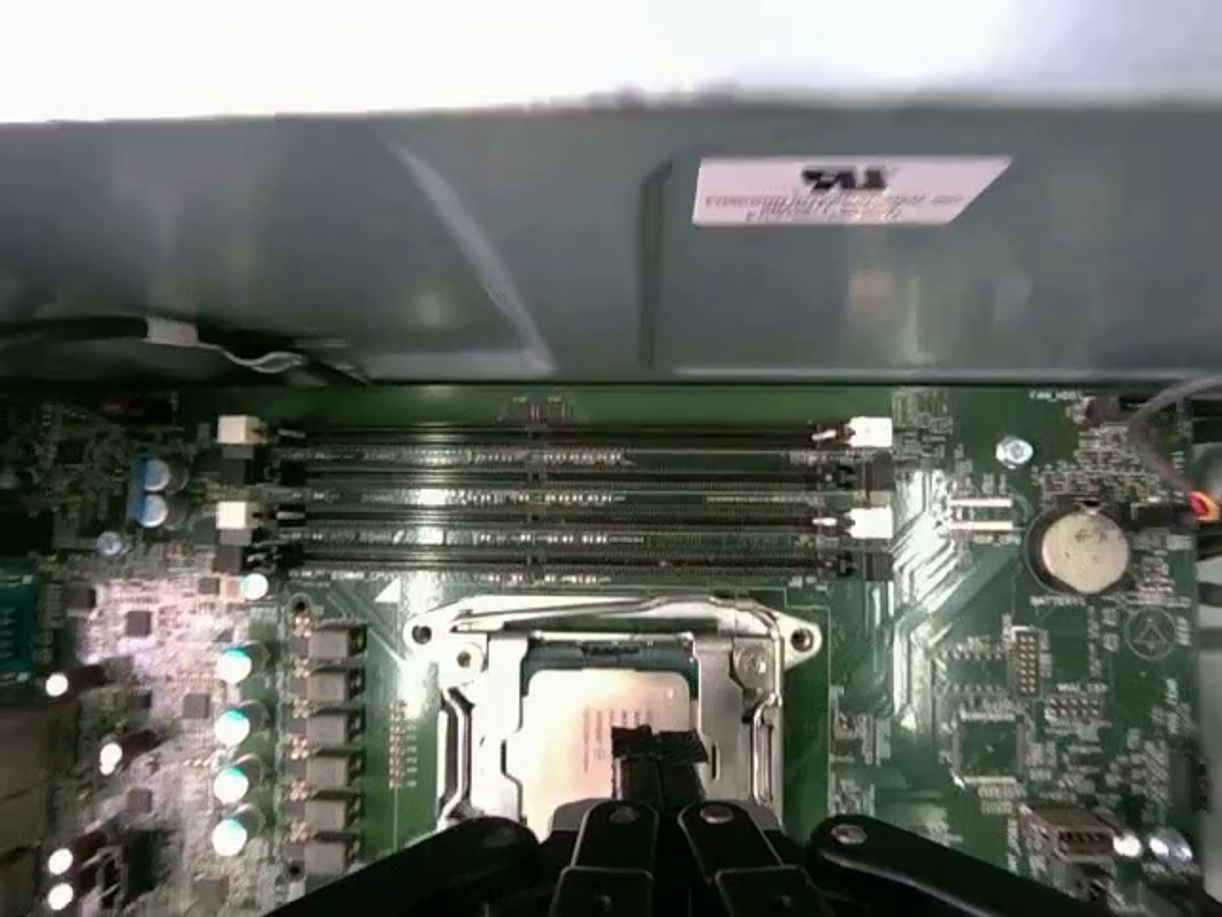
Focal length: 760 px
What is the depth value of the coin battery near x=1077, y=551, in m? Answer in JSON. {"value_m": 0.178}
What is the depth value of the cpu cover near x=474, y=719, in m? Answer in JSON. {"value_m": 0.183}
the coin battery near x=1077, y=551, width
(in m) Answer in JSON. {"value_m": 0.023}
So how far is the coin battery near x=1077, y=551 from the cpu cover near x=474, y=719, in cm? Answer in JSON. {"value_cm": 15.0}
